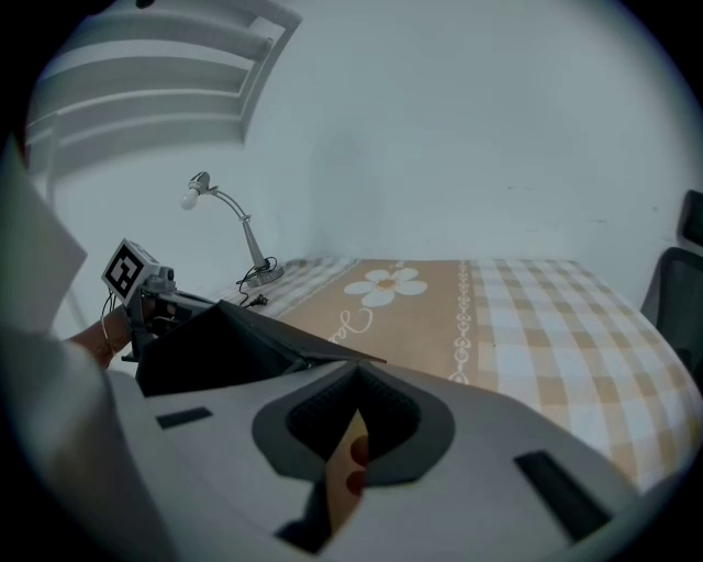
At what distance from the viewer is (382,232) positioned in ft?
1.612

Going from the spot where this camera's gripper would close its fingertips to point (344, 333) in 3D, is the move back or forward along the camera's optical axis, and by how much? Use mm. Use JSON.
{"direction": "forward", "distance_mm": 126}

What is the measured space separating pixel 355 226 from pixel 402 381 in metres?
0.512

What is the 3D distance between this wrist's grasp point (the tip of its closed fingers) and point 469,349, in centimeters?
14.4

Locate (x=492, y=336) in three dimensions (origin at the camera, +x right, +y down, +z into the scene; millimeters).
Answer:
(163, 69, 161)

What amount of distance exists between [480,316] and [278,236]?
0.830 m

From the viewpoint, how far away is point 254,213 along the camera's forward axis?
2.442ft

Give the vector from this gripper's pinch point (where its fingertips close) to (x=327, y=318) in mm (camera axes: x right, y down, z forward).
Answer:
(-44, 15, 170)

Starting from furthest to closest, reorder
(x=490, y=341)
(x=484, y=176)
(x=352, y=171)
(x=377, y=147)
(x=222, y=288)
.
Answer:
(x=222, y=288)
(x=352, y=171)
(x=377, y=147)
(x=484, y=176)
(x=490, y=341)

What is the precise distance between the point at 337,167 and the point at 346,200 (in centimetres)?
11.3

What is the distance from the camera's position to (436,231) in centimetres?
41.3

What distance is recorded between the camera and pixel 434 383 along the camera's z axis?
0.069m

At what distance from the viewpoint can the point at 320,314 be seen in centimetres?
29.4

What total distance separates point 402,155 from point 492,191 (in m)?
0.246

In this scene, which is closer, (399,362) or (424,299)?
(399,362)

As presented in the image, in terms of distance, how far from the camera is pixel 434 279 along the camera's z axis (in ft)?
1.075

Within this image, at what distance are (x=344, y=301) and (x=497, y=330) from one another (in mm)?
255

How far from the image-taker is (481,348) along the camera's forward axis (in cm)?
15.2

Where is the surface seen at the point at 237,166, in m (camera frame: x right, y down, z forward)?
(-0.612, -0.580, 0.637)

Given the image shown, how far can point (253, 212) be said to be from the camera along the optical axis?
2.428 feet

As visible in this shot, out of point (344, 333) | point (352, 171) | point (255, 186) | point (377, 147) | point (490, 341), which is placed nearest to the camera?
point (490, 341)

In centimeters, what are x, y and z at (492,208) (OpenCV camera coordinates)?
(33.0, -17.5, 31.8)

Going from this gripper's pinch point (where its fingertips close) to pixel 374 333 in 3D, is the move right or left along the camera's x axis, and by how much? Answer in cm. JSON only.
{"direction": "right", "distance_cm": 3.0}

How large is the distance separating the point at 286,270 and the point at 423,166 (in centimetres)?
60.0

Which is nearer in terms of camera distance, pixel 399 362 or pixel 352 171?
pixel 399 362

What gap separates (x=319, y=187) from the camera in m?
0.535

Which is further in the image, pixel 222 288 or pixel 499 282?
pixel 222 288
